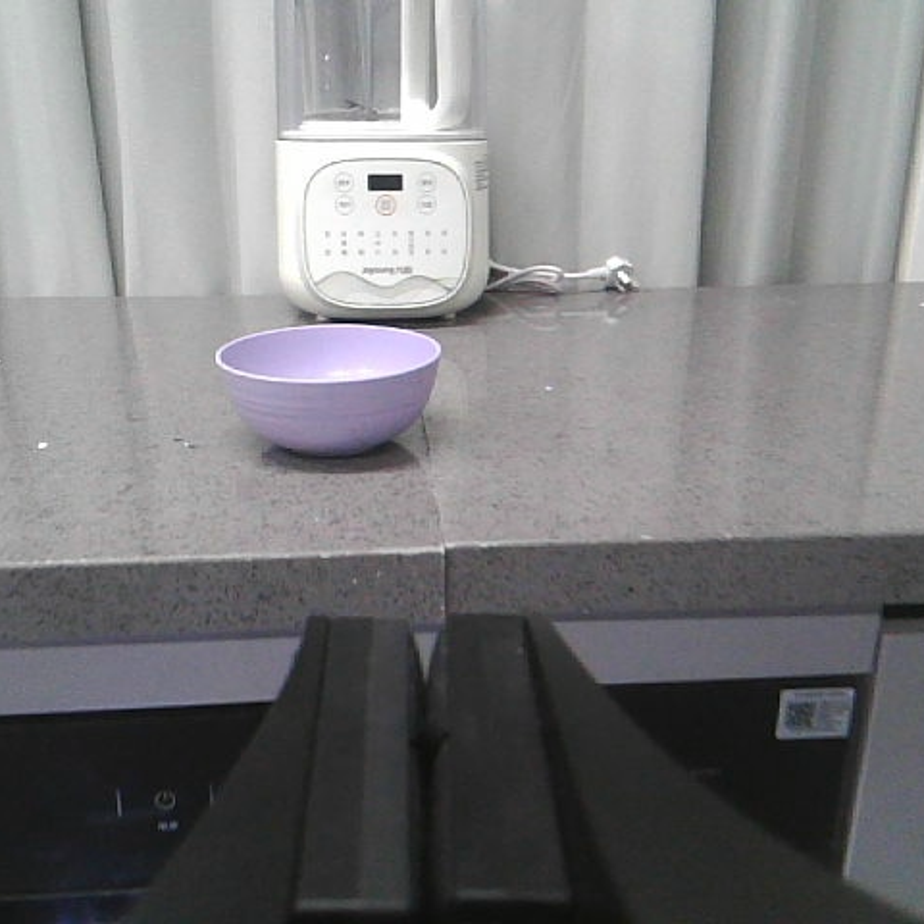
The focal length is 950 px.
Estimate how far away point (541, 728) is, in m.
0.09
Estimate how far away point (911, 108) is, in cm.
104.6
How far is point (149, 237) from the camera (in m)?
1.02
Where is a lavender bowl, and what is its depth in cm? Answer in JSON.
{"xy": [324, 389], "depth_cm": 51.1}
